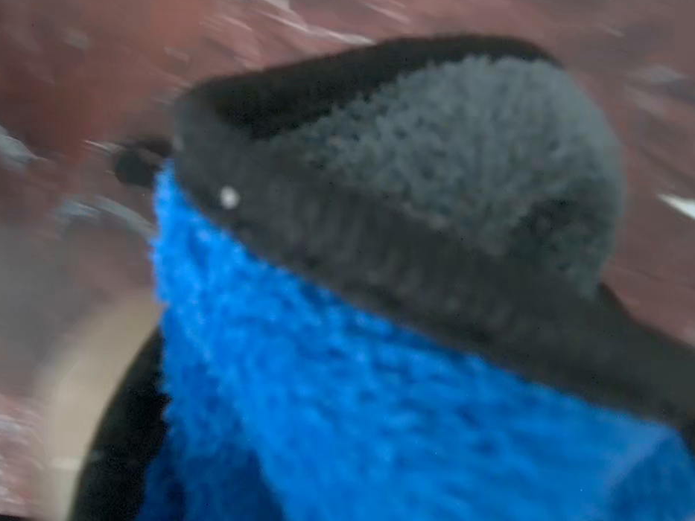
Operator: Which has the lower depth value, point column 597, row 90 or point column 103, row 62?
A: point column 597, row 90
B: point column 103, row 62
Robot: A
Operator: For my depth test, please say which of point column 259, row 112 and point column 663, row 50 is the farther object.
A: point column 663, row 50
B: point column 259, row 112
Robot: A
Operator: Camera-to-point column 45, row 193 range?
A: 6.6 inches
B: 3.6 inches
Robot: A
